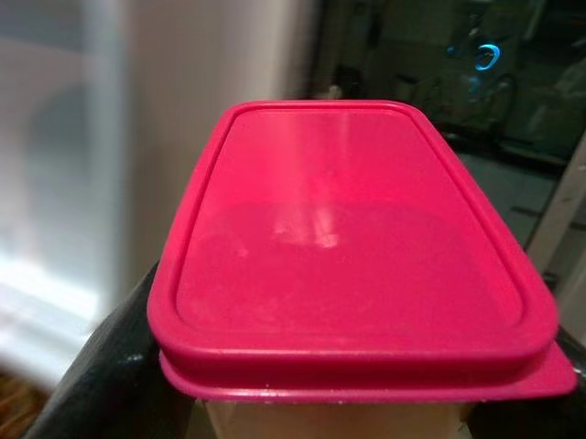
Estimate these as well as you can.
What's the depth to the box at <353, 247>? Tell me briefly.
About 6.3 cm.
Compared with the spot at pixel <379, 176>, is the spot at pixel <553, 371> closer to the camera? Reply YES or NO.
YES.
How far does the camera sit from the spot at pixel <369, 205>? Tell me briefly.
About 7.0 cm.
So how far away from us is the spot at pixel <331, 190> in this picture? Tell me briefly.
Roughly 7.3 cm from the viewpoint.
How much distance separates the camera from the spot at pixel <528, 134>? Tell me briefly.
Approximately 86.9 cm.
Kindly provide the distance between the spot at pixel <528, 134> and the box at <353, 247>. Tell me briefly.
Looks like 99.2 cm.
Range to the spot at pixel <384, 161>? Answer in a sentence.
That's 8.1 cm.
